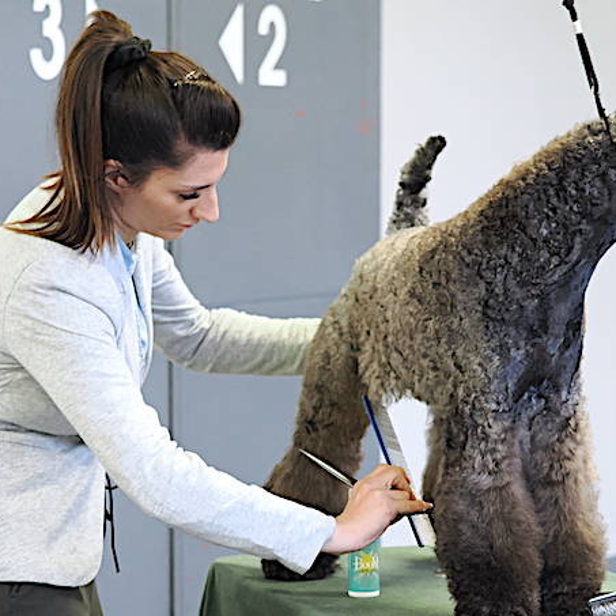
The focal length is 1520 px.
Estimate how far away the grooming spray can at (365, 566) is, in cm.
223.8
